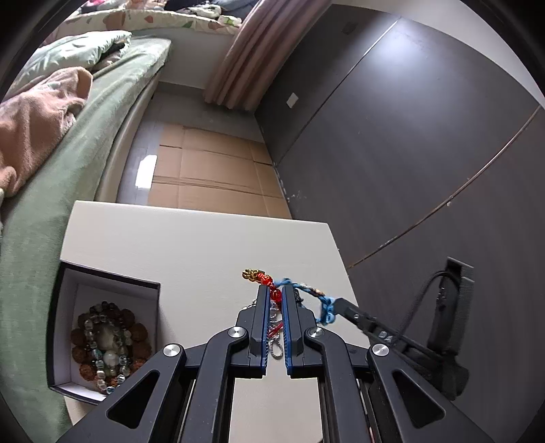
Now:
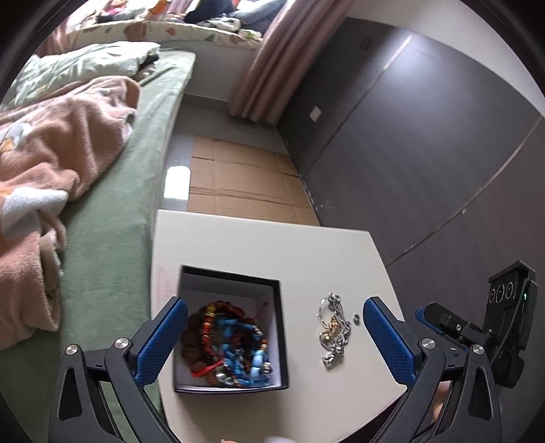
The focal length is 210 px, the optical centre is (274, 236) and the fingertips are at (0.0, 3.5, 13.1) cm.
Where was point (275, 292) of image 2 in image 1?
[157, 295]
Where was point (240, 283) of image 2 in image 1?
[124, 284]
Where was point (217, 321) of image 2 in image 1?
[99, 323]
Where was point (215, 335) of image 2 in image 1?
[95, 338]
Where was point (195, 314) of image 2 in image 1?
[84, 313]
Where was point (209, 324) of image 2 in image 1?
[91, 326]
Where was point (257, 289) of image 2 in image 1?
[142, 291]
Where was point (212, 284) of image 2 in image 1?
[101, 283]
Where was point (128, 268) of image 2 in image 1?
[42, 261]
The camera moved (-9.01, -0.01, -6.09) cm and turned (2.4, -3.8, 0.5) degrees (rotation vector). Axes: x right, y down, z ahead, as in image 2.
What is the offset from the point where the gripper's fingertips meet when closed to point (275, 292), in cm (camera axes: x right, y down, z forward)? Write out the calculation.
Match in image 1: (157, 295)
Lens distortion: too large to triangulate
Estimated depth ≈ 21.5 cm
Right of the camera = (x − centre x) × depth ÷ focal length = (275 − 274) × 21.5 ÷ 210 = 0.1 cm
Down from the camera = (y − centre y) × depth ÷ focal length = (292 − 236) × 21.5 ÷ 210 = 5.7 cm
Offset = (right, down, depth) − fingertips = (0.1, 5.7, 21.5) − (0.0, 3.5, 13.1) = (0.1, 2.2, 8.4) cm
Between the fingers? no
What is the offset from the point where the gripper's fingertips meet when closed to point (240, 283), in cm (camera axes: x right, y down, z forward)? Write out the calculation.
Match in image 1: (124, 284)
Lens distortion: too large to triangulate
Estimated depth ≈ 21.2 cm
Right of the camera = (x − centre x) × depth ÷ focal length = (240 − 274) × 21.2 ÷ 210 = -3.4 cm
Down from the camera = (y − centre y) × depth ÷ focal length = (283 − 236) × 21.2 ÷ 210 = 4.7 cm
Offset = (right, down, depth) − fingertips = (-3.4, 4.7, 21.2) − (0.0, 3.5, 13.1) = (-3.4, 1.2, 8.1) cm
Between the fingers? no
